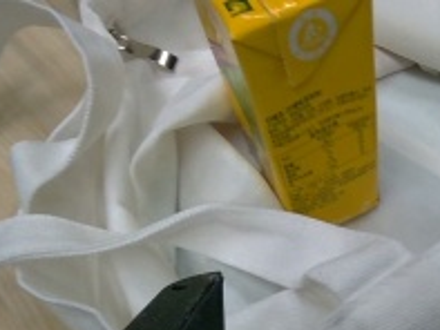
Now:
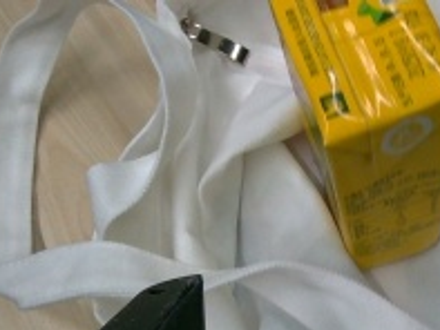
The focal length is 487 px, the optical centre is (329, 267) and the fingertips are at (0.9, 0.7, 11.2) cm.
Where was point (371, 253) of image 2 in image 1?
[309, 208]
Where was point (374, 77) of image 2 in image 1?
out of view
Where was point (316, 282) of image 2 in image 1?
[250, 221]
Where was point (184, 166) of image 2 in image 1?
[114, 147]
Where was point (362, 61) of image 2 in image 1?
out of view
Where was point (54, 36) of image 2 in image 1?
out of view
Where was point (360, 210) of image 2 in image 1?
[286, 141]
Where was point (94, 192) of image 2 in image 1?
[17, 167]
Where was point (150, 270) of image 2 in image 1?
[79, 236]
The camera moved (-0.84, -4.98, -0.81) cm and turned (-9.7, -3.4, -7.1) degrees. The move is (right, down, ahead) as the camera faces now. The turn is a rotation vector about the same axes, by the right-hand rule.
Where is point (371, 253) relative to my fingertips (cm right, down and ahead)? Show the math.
Same point in image 1: (309, 208)
Lens distortion: small
Without the rotation = (309, 208) rotated by (9.7, 3.4, 7.1) degrees = (351, 122)
Shift in y = 122 - 253 = -131 px
Pixels from centre = 122 - 267 = -145 px
Depth = (focal length * move down - pixels from centre * move ahead) / shift = (487 * (-4.98) - (-145) * (-0.81)) / (-131) = (-2425.26 - 117.45) / (-131) = -2542.71 / (-131) = 19.4 cm
Right of the camera = (x - centre x) * depth / focal length = (371 - 329) * 19.4 / 487 = 1.7 cm
Down from the camera = (y - centre y) * depth / focal length = (253 - 267) * 19.4 / 487 = -0.6 cm
Offset = (right, down, depth) - fingertips = (1.7, -0.6, 19.4) - (0.9, 0.7, 11.2) = (0.8, -1.3, 8.2) cm
Would the fingertips close on that exact spot? no
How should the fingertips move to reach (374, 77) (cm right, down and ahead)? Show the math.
Same point in image 1: out of view, so can't triangulate
Estimated depth: about 12.2 cm
Right of the camera = (x - centre x) * depth / focal length = (374 - 329) * 12.2 / 487 = 1.1 cm
Down from the camera = (y - centre y) * depth / focal length = (77 - 267) * 12.2 / 487 = -4.8 cm
Offset = (right, down, depth) - fingertips = (1.1, -4.8, 12.2) - (0.9, 0.7, 11.2) = (0.2, -5.5, 1.0) cm
Would the fingertips close on that exact spot? no
